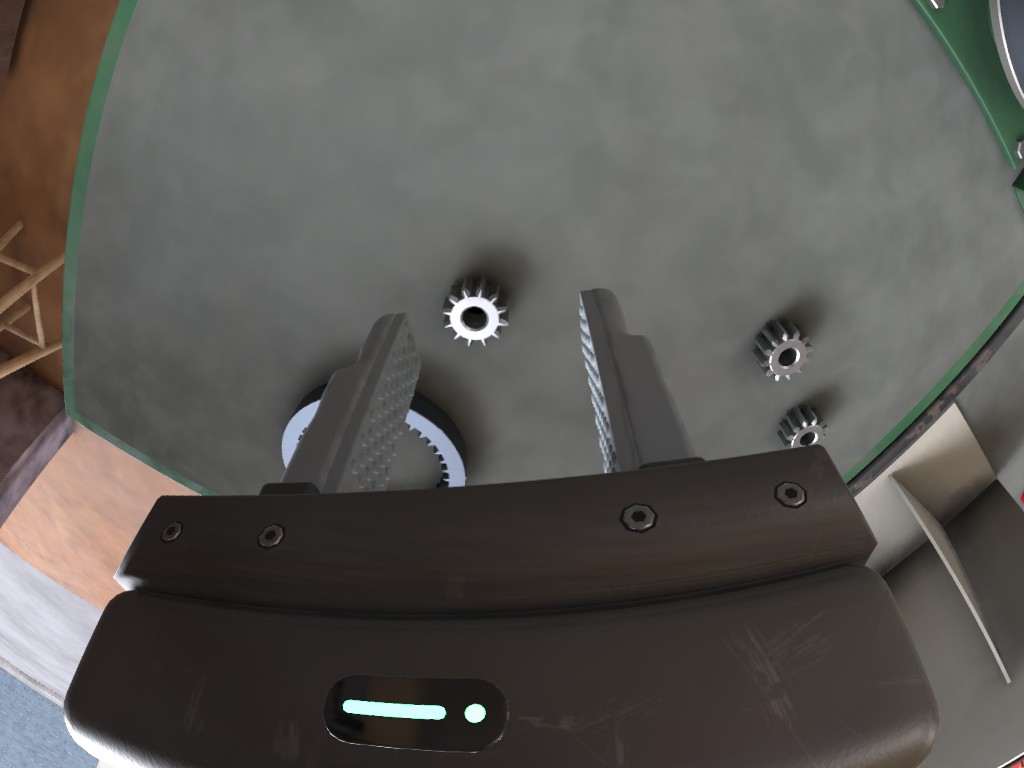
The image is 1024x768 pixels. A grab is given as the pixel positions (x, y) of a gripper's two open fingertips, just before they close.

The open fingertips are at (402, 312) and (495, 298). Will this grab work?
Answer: No

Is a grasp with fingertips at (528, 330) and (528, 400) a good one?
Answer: No

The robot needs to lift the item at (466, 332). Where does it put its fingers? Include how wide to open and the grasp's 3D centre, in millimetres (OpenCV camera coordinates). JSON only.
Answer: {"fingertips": [[423, 297], [529, 314]], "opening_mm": 56, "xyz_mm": [-18, -41, 258]}

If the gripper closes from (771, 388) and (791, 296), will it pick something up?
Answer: Yes

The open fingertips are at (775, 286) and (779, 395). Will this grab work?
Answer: Yes

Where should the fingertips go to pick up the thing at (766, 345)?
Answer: [[743, 373], [813, 314]]

